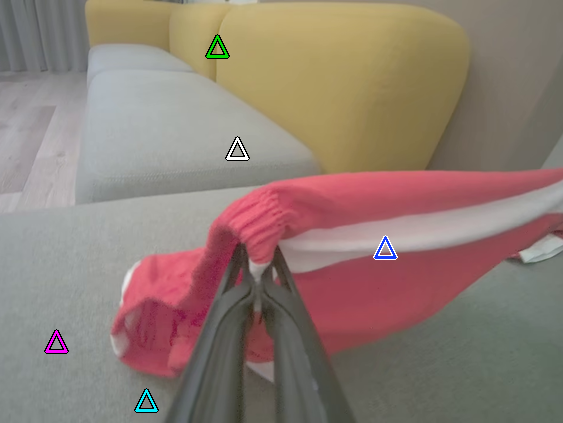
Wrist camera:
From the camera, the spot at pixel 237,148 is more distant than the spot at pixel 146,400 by 48.2cm.
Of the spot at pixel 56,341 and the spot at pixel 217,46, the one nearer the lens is the spot at pixel 56,341.
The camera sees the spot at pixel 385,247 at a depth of 13.6cm.
